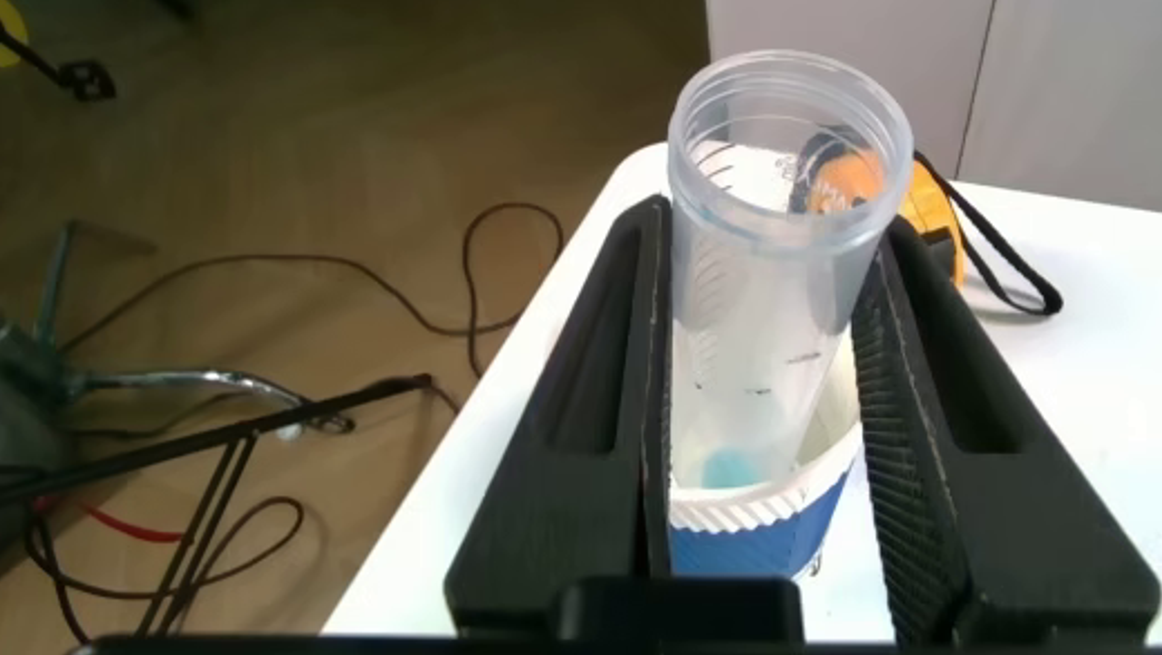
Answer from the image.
- gripper opening for the nearly drained blue tube: 2.9 cm.
- the nearly drained blue tube z-depth: 9.5 cm.
